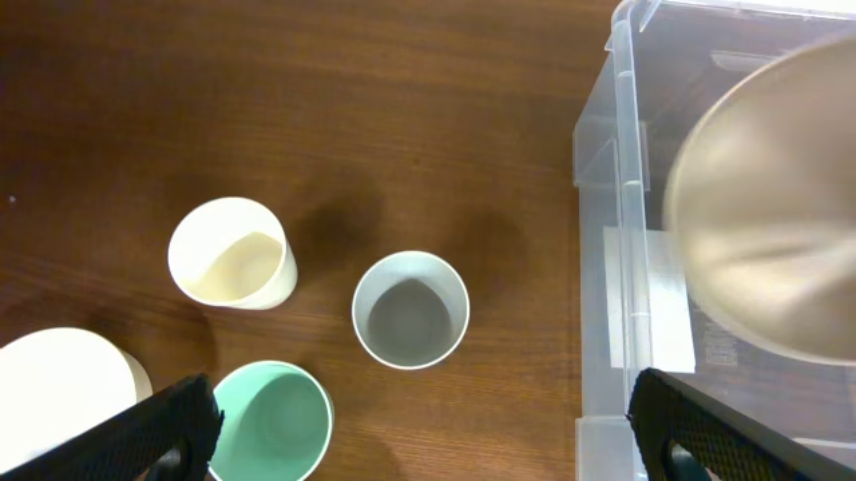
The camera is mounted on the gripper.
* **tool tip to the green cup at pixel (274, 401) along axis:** 175 millimetres
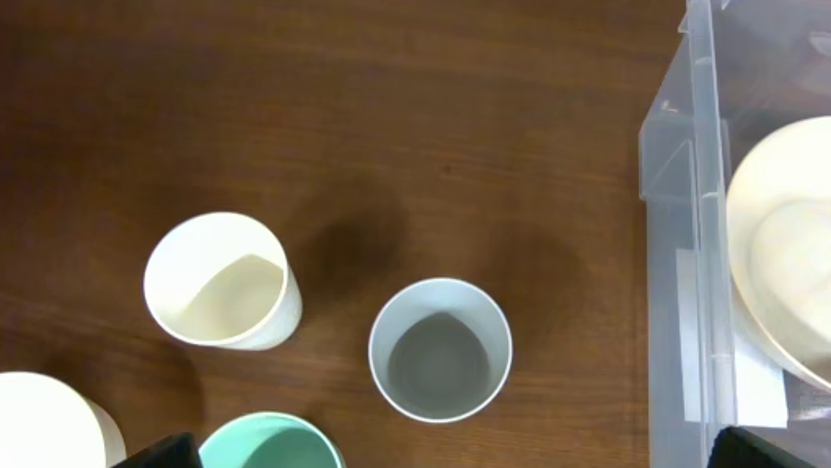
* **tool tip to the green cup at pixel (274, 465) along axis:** 175 millimetres
